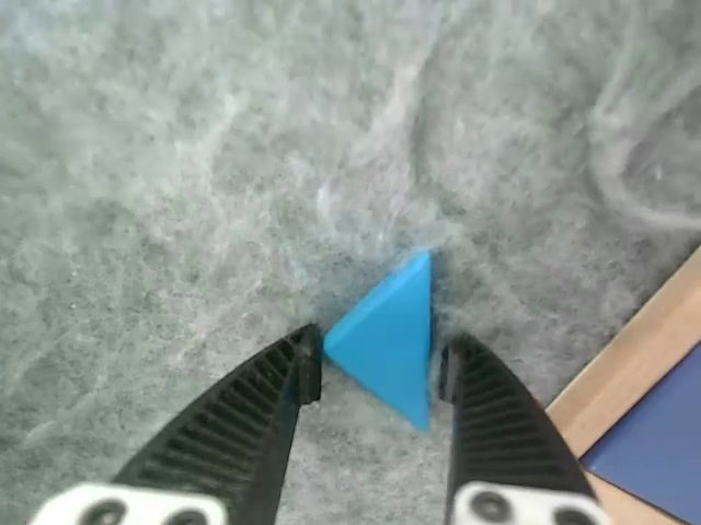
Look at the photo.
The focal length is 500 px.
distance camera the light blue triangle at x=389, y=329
The light blue triangle at x=389, y=329 sits about 113 millimetres away.
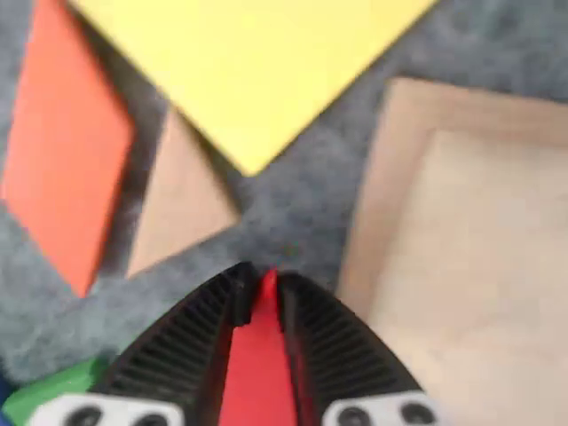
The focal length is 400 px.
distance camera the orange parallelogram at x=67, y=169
The orange parallelogram at x=67, y=169 sits about 101 millimetres away.
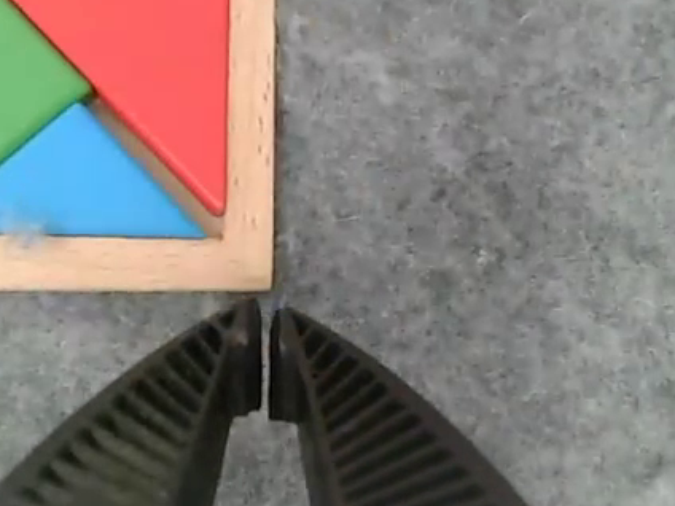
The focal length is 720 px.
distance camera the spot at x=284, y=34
The spot at x=284, y=34 sits about 145 millimetres away.
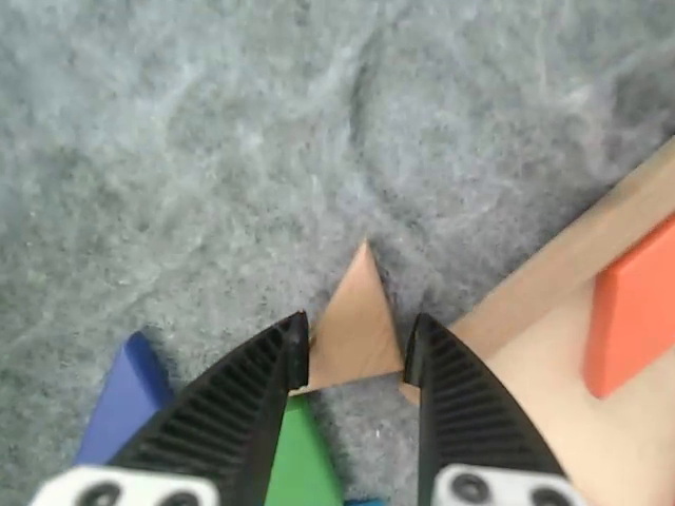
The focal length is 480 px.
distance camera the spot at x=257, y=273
The spot at x=257, y=273 sits about 126 millimetres away.
